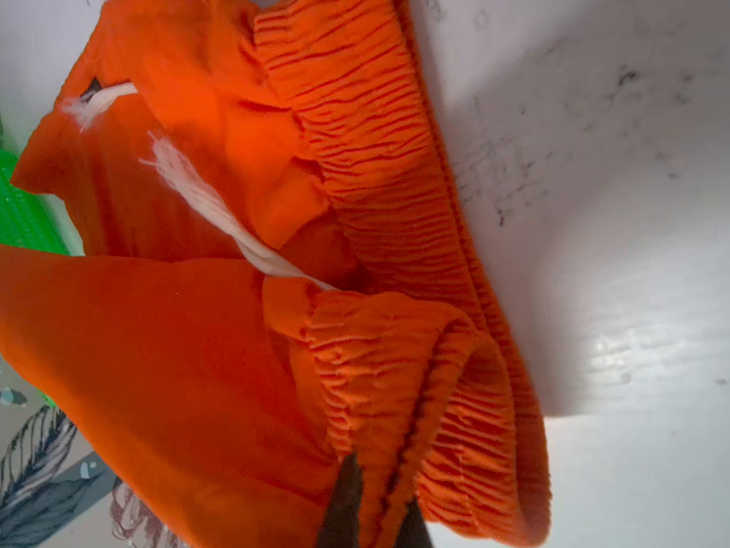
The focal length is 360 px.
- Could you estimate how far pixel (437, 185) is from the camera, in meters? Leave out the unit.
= 0.120
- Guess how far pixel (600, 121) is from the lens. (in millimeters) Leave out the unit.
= 95
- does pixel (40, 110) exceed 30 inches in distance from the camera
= No
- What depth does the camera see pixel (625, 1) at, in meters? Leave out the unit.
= 0.083
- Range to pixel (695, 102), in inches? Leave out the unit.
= 3.2
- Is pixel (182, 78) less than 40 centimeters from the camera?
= Yes
